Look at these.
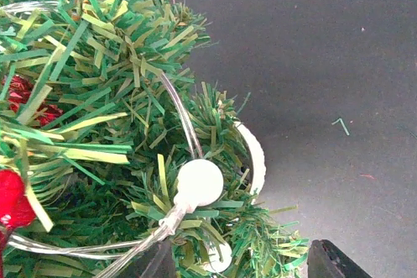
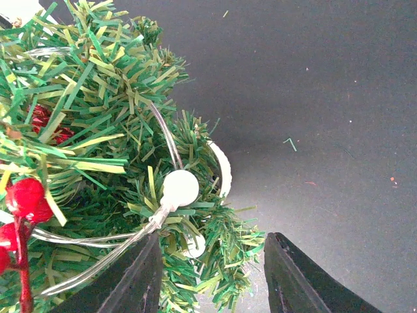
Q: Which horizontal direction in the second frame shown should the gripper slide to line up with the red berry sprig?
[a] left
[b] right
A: [a]
